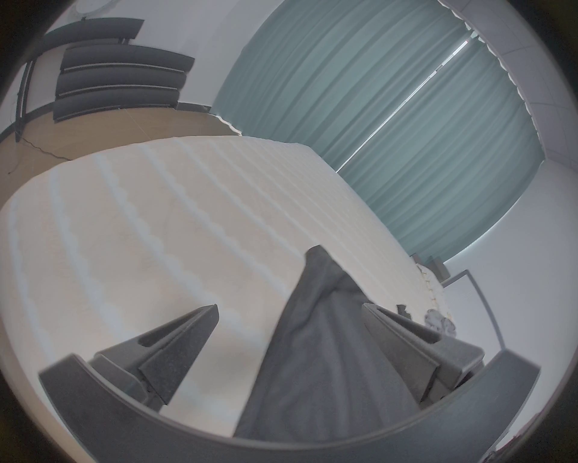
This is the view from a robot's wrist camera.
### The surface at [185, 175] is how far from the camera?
8.6 inches

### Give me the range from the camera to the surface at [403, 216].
53.5 inches

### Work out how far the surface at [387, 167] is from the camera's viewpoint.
47.8 inches

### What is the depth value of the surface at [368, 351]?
8.7 inches

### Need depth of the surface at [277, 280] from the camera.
8.5 inches

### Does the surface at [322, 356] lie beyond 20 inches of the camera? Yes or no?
no

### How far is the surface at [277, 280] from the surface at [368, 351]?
8.6 inches

